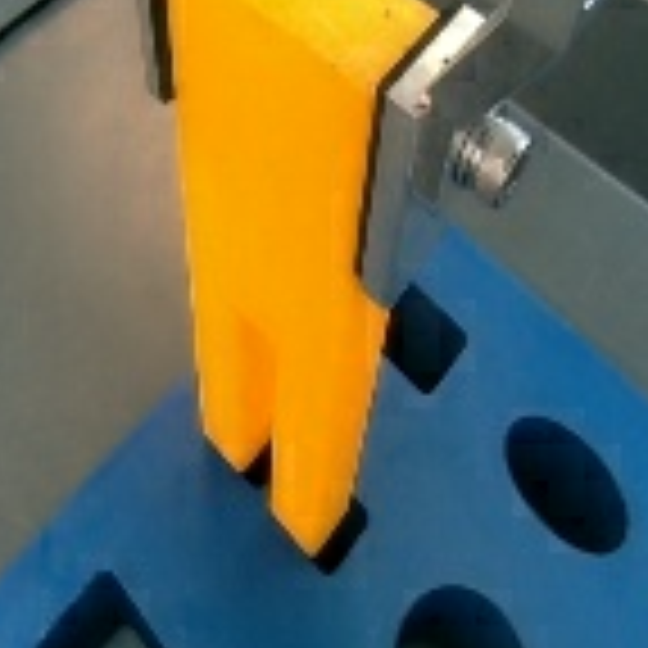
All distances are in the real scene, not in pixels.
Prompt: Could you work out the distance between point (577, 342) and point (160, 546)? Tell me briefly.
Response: Approximately 0.167 m.

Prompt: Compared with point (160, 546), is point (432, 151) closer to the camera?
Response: Yep

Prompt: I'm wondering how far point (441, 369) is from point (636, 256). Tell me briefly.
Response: Around 0.131 m, point to point.

